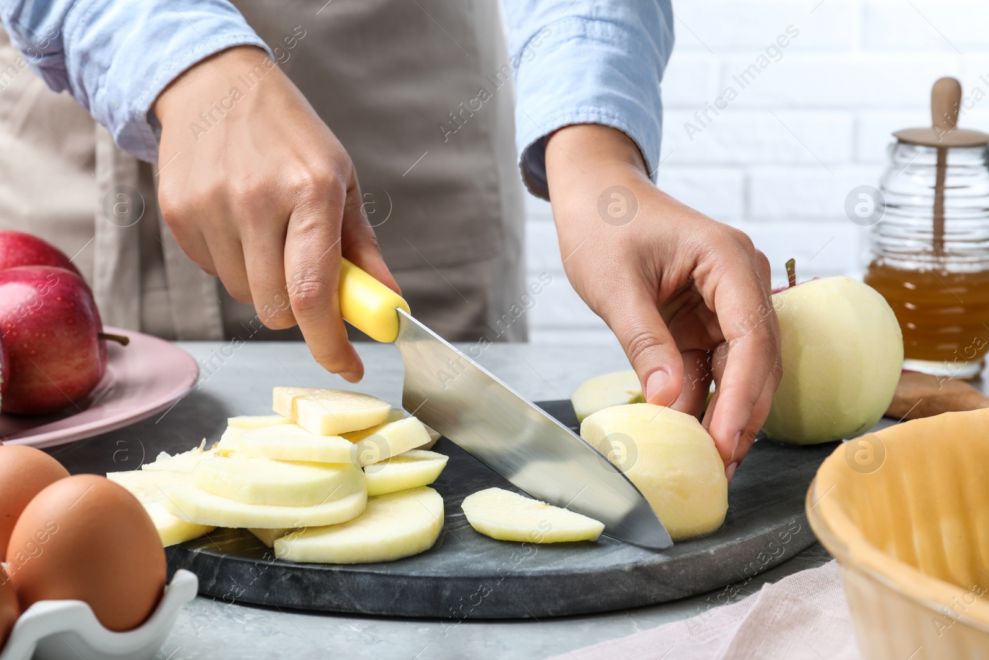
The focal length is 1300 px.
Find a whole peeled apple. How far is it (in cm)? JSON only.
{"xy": [833, 361], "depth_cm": 58.2}
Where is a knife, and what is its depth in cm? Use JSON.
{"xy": [497, 420], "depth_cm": 53.4}
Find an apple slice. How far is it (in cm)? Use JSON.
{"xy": [258, 514], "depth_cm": 48.7}
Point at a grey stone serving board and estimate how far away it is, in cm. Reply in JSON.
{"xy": [527, 569], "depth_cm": 48.1}
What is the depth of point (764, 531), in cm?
50.6
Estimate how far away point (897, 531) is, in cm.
41.4
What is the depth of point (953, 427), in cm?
42.6
